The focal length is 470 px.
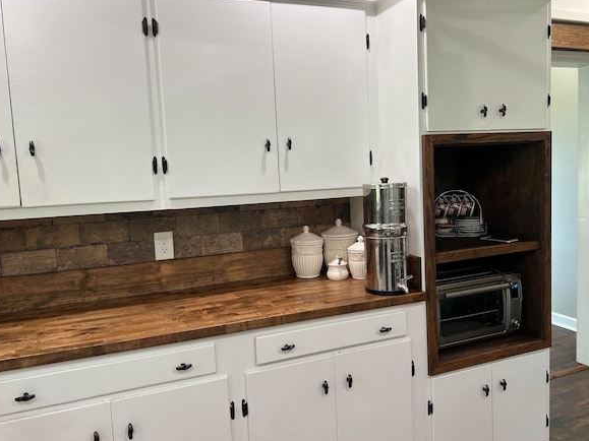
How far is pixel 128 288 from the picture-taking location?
2199 mm

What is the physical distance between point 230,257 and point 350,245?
619mm

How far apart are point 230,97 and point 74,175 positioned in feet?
2.35

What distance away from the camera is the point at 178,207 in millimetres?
2001

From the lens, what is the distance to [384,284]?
2026mm

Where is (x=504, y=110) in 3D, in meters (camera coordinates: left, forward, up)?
(-0.97, 2.15, 0.51)

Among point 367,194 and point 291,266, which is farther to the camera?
point 291,266

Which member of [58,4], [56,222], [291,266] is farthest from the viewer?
[291,266]

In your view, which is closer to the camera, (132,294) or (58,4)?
(58,4)

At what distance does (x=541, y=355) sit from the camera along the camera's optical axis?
234 centimetres

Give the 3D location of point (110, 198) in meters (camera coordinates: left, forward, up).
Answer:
(0.75, 1.89, 0.09)

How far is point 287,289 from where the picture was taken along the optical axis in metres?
2.20

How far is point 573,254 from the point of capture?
400 centimetres

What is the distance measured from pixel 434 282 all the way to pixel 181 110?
4.40 ft

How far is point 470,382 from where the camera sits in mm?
2182

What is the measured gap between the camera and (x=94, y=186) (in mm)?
1868

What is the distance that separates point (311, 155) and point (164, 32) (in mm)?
825

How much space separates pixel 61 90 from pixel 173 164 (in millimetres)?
498

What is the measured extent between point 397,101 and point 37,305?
186cm

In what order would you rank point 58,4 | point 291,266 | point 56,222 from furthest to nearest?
point 291,266, point 56,222, point 58,4

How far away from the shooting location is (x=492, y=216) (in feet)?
8.37

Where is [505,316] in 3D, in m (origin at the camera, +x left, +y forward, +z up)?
(-1.06, 2.33, -0.48)
